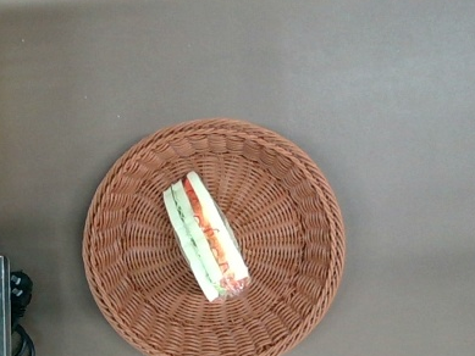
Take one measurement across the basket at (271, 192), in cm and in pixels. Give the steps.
Real size ≈ 29.0 cm
Edges: (83, 245), (343, 245)
Size in the image = 343 - 83 = 260 px
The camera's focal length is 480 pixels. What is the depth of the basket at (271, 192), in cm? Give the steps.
Distance = focal length × real size / size in the image = 480 × 29.0 / 260 = 53.5 cm
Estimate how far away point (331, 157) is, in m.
0.562
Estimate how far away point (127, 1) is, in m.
0.534
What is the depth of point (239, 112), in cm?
55.4
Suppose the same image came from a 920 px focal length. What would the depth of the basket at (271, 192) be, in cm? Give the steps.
Distance = focal length × real size / size in the image = 920 × 29.0 / 260 = 102.6 cm
